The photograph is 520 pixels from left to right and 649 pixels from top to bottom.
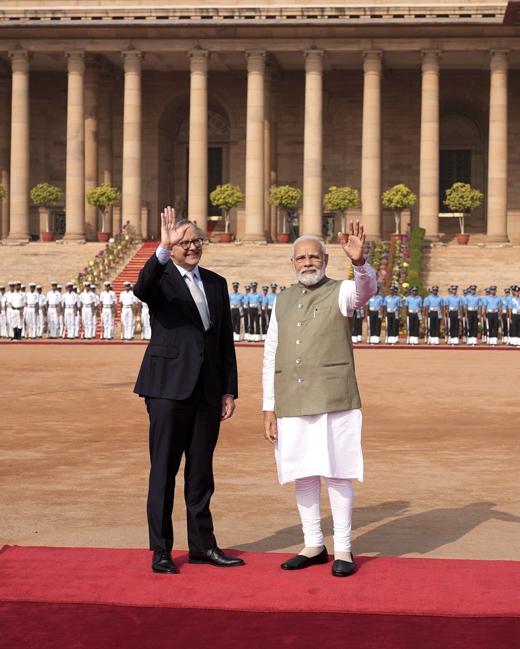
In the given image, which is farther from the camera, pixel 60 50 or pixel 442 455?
pixel 60 50

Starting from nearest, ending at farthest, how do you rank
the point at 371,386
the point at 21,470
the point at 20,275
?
the point at 21,470 → the point at 371,386 → the point at 20,275

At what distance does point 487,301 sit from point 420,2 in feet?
70.6

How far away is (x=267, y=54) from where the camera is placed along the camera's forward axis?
50094mm

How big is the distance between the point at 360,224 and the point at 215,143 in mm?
51846

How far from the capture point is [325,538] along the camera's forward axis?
8.16 meters

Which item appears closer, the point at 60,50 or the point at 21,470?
the point at 21,470

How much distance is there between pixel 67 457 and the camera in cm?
1127

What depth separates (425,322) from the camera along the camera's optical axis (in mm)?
35312

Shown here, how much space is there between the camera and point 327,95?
55469 mm

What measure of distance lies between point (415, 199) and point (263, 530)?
41.4m

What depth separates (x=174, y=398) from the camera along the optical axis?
7.14 m

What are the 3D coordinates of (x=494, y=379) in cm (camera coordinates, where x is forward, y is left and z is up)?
(2075, -466, -109)

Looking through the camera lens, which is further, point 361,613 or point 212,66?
point 212,66

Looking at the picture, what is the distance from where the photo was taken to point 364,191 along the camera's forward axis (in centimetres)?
5025

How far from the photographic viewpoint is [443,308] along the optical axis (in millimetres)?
34719

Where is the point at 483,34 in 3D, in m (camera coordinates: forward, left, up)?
(48.72, -10.40, 13.50)

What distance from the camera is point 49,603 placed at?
6156mm

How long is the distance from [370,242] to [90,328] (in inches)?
575

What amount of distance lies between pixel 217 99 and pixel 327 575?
168 feet

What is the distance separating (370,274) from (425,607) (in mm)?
2113

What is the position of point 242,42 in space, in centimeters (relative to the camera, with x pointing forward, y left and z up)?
(4962, 83, 1337)

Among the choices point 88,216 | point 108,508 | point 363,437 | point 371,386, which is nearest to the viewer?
point 108,508
